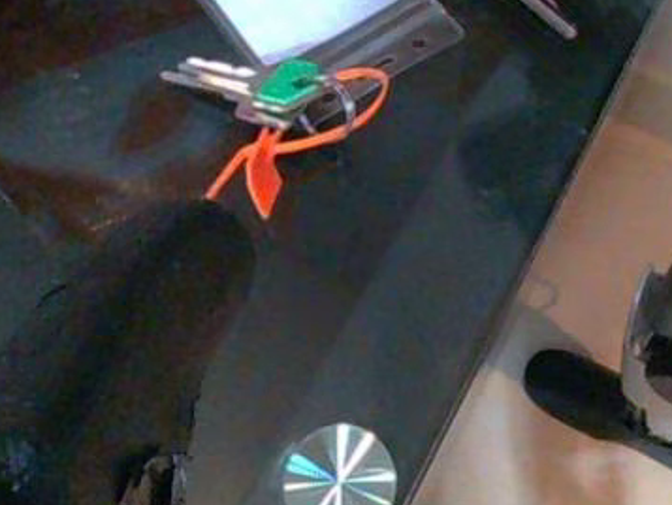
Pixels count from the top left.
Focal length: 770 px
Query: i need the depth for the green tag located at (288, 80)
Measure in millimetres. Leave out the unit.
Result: 224
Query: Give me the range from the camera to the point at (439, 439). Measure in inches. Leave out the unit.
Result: 8.3
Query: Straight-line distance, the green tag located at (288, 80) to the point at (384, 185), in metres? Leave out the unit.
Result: 0.043
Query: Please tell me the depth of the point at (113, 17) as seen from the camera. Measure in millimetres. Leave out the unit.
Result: 261
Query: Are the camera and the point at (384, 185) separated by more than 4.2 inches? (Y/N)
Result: Y.
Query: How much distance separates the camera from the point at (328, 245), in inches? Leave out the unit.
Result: 9.0
